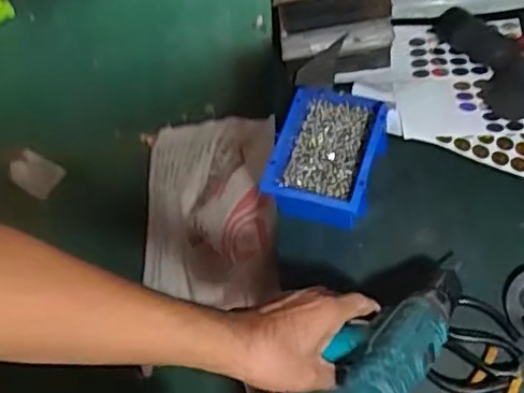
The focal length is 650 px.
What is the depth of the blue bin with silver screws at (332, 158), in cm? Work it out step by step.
Opposite edges: (345, 91), (302, 220)
Physical size ≈ 16.1 cm
Size in the image = √((345 - 302)² + (220 - 91)²) = 136 px
Depth = focal length × physical size / size in the image = 650 × 16.1 / 136 = 76.9 cm
